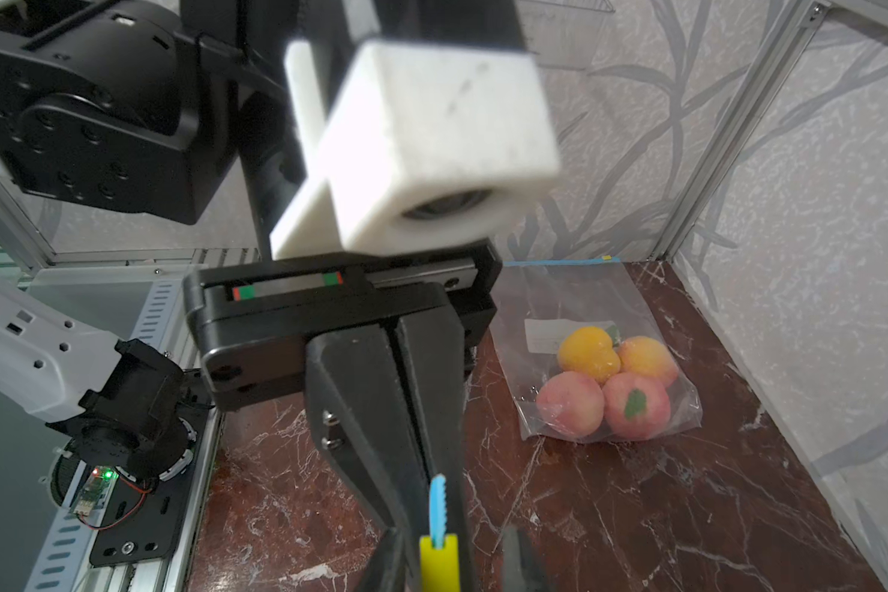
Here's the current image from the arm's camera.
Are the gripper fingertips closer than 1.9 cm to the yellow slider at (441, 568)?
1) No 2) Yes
2
